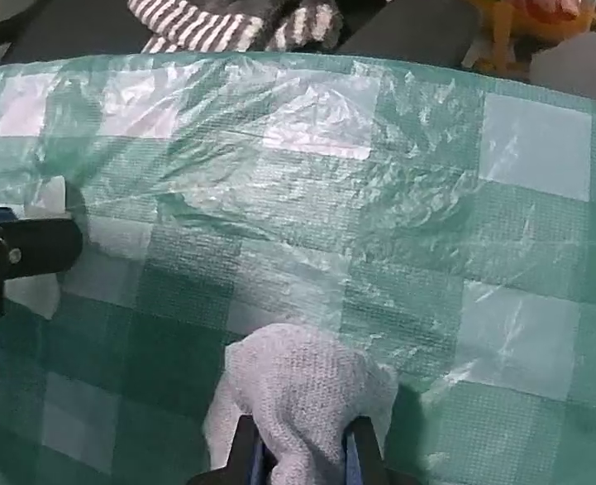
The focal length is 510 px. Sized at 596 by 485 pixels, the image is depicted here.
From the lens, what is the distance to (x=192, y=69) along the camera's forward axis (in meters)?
0.18

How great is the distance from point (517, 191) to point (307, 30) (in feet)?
0.99

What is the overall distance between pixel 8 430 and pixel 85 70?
0.504ft

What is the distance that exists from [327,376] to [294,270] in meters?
0.05

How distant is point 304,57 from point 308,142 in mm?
34

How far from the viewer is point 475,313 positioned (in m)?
0.14

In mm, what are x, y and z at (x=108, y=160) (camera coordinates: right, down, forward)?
(-72, -33, 184)

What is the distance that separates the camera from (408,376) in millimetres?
142

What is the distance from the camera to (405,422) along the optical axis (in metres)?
0.14

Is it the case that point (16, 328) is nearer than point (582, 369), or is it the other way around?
point (582, 369)

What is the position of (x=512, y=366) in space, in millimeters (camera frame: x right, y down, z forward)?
(62, 34, 134)

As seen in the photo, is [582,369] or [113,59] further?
[113,59]

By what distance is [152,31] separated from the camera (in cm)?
48.5

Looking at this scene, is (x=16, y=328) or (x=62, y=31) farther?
(x=62, y=31)

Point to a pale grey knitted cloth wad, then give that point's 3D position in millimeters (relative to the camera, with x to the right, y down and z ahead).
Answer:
(305,404), at (2, 36, 109)

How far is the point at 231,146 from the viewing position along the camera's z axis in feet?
0.56

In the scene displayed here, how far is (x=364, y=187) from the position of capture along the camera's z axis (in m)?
0.16

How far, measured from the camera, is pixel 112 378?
0.544 ft
